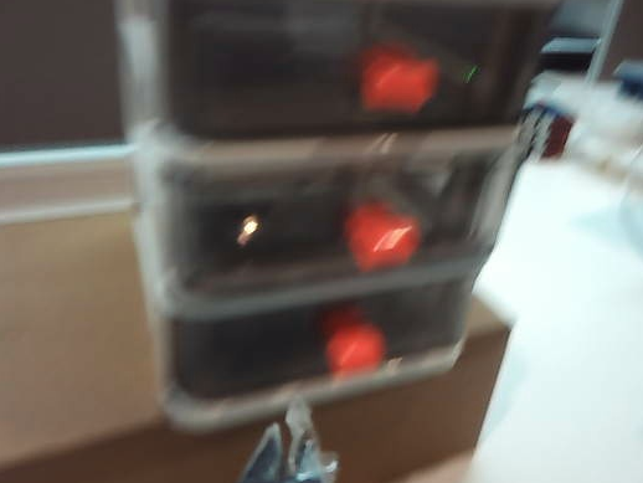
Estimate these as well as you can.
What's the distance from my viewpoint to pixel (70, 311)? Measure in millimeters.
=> about 277 millimeters
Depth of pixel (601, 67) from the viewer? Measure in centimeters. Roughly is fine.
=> about 88 centimeters
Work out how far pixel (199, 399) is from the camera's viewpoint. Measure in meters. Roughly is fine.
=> about 0.23 meters
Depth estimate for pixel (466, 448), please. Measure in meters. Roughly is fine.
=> about 0.33 meters
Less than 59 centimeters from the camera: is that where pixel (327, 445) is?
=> yes
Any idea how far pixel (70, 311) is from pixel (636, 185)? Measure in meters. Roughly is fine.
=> about 0.70 meters
